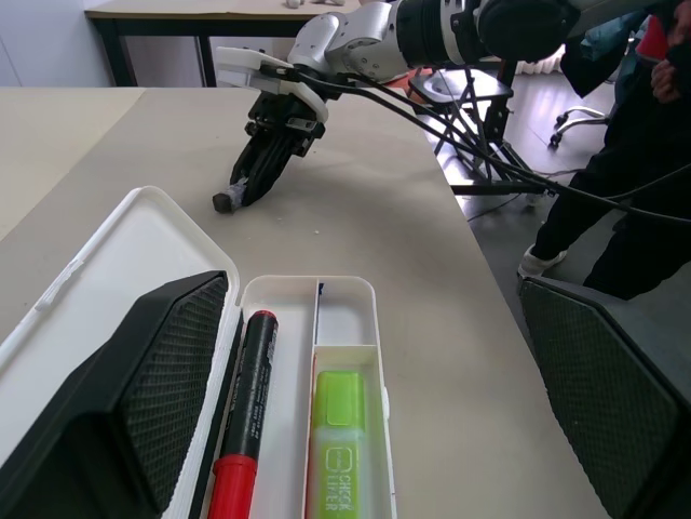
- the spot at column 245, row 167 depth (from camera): 37 cm.
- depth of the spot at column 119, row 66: 107 cm.
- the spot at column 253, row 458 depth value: 18 cm.
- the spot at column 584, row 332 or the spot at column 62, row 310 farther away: The spot at column 62, row 310.
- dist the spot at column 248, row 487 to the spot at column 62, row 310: 10 cm.
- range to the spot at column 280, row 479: 19 cm.
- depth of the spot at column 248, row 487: 17 cm.
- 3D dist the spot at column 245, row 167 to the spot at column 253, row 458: 26 cm.
